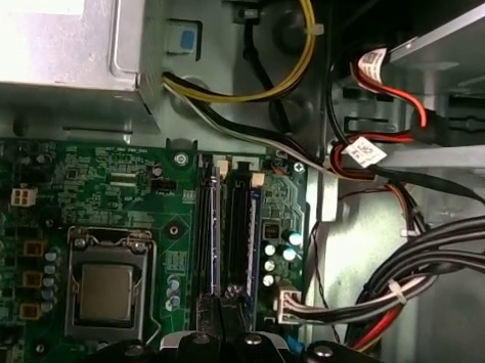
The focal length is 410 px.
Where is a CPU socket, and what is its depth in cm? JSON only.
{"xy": [109, 300], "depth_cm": 23.8}
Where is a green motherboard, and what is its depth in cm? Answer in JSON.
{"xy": [53, 252], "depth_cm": 24.0}
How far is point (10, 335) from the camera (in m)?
0.239
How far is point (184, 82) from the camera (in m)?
0.234
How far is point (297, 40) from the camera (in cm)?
26.4
